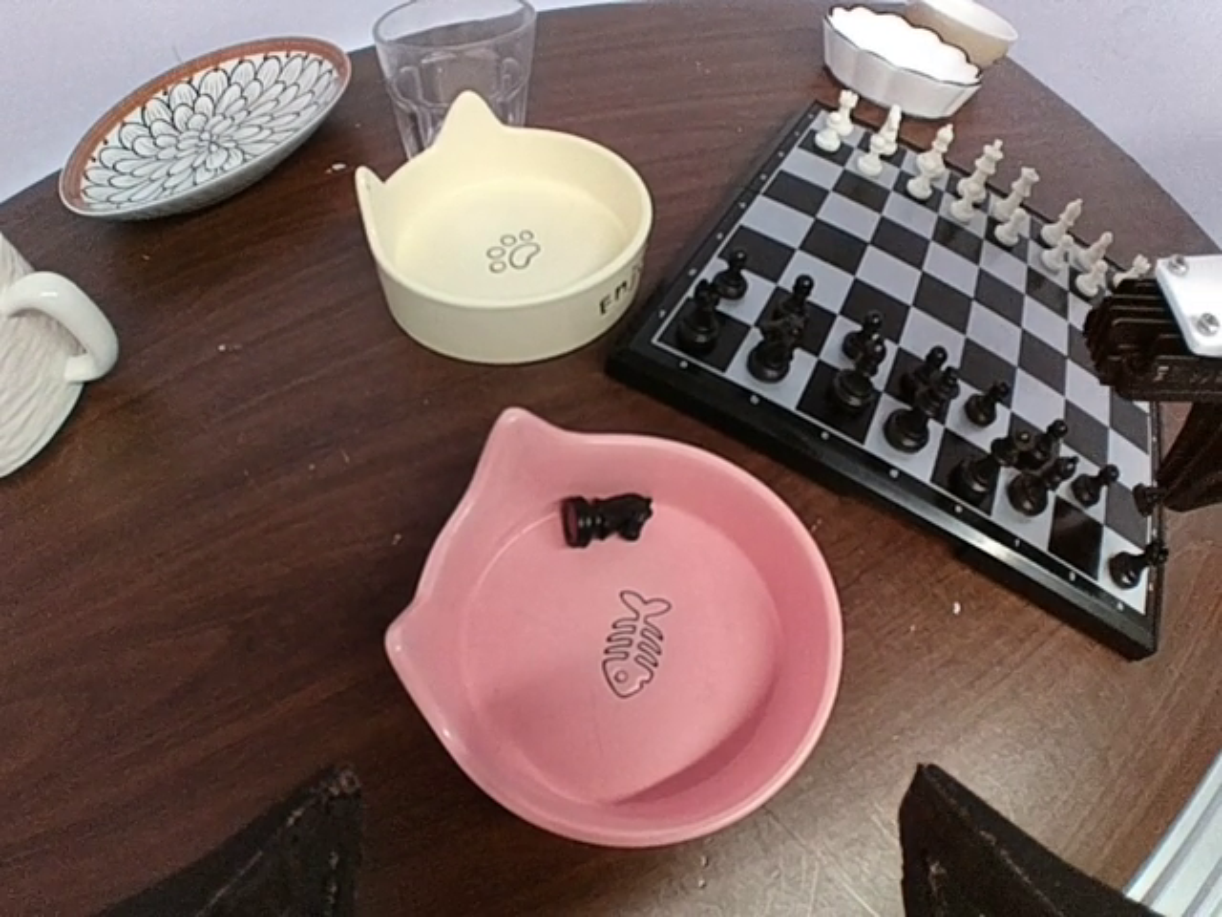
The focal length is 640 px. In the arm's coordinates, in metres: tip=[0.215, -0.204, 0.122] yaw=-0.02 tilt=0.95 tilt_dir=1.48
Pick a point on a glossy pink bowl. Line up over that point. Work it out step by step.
Glossy pink bowl: at (631, 692)
Where the gripper would land: (604, 812)
Offset right in the image ~ 0.009 m
Offset up in the image ~ 0.039 m
Image right, in the arm's axes = (cos(yaw), sin(yaw)) = (cos(-0.02), sin(-0.02)) = (1.000, -0.020)
Image up, in the arm's axes = (-sin(yaw), cos(yaw)) = (0.020, 1.000)
Move = offset right * image right + offset up * image up = 0.009 * (1.000, -0.020) + 0.039 * (0.020, 1.000) = (0.010, 0.039) m
Goal = tip + move = (0.215, -0.204) + (0.010, 0.039) = (0.225, -0.165) m
Distance to move = sqrt(0.010**2 + 0.039**2) = 0.040 m
Lined up already (within 0.02 m)? 0.040 >= 0.02, so no
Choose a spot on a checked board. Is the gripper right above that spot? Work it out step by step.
Checked board: at (884, 253)
Where the gripper would land: (604, 812)
Offset right in the image ~ 0.140 m
Offset up in the image ~ 0.256 m
Image right, in the arm's axes = (cos(yaw), sin(yaw)) = (cos(-0.02), sin(-0.02)) = (1.000, -0.020)
Image up, in the arm's axes = (-sin(yaw), cos(yaw)) = (0.020, 1.000)
Move = offset right * image right + offset up * image up = 0.140 * (1.000, -0.020) + 0.256 * (0.020, 1.000) = (0.145, 0.253) m
Goal = tip + move = (0.215, -0.204) + (0.145, 0.253) = (0.360, 0.049) m
Distance to move = sqrt(0.145**2 + 0.253**2) = 0.292 m
Lined up (within 0.02 m)? 0.292 >= 0.02, so no
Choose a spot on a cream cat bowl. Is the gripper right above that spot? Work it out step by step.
Cream cat bowl: at (506, 237)
Where the gripper would land: (604, 812)
Offset right in the image ~ -0.053 m
Offset up in the image ~ 0.244 m
Image right, in the arm's axes = (cos(yaw), sin(yaw)) = (cos(-0.02), sin(-0.02)) = (1.000, -0.020)
Image up, in the arm's axes = (-sin(yaw), cos(yaw)) = (0.020, 1.000)
Move = offset right * image right + offset up * image up = -0.053 * (1.000, -0.020) + 0.244 * (0.020, 1.000) = (-0.048, 0.245) m
Goal = tip + move = (0.215, -0.204) + (-0.048, 0.245) = (0.167, 0.041) m
Distance to move = sqrt((-0.048)**2 + 0.245**2) = 0.250 m
Lined up (within 0.02 m)? 0.250 >= 0.02, so no
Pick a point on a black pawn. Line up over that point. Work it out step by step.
Black pawn: at (1127, 568)
Where the gripper would land: (604, 812)
Offset right in the image ~ 0.228 m
Offset up in the image ~ 0.079 m
Image right, in the arm's axes = (cos(yaw), sin(yaw)) = (cos(-0.02), sin(-0.02)) = (1.000, -0.020)
Image up, in the arm's axes = (-sin(yaw), cos(yaw)) = (0.020, 1.000)
Move = offset right * image right + offset up * image up = 0.228 * (1.000, -0.020) + 0.079 * (0.020, 1.000) = (0.230, 0.074) m
Goal = tip + move = (0.215, -0.204) + (0.230, 0.074) = (0.445, -0.130) m
Distance to move = sqrt(0.230**2 + 0.074**2) = 0.242 m
Lined up already (within 0.02 m)? 0.242 >= 0.02, so no
